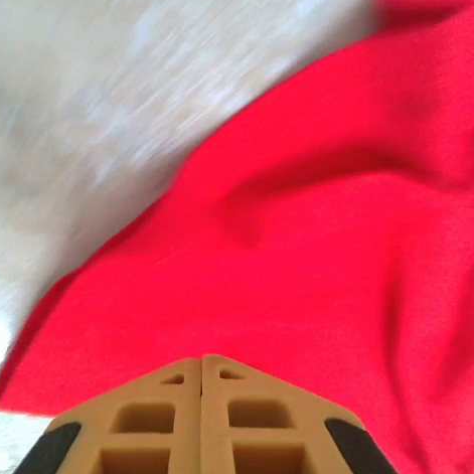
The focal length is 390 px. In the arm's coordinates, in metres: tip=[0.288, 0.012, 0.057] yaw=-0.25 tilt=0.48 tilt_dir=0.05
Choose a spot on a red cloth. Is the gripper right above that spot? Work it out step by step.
Red cloth: pixel (331, 244)
Spot straight below the gripper: (137, 292)
Error right in the image ≈ 0.082 m
Error up in the image ≈ 0.006 m
Image right, in the arm's axes = (cos(yaw), sin(yaw)) = (cos(-0.25), sin(-0.25)) = (0.969, -0.247)
Image up, in the arm's axes = (-sin(yaw), cos(yaw)) = (0.247, 0.969)
Move = error right × image right + error up × image up = 0.082 × (0.969, -0.247) + 0.006 × (0.247, 0.969) = (0.081, -0.014) m
New position = tip + move = (0.288, 0.012) + (0.081, -0.014) = (0.369, -0.002) m
Distance to move = √(0.081² + (-0.014)²) = 0.082 m
Lined up (within 0.02 m)? 0.082 ≥ 0.02, so no
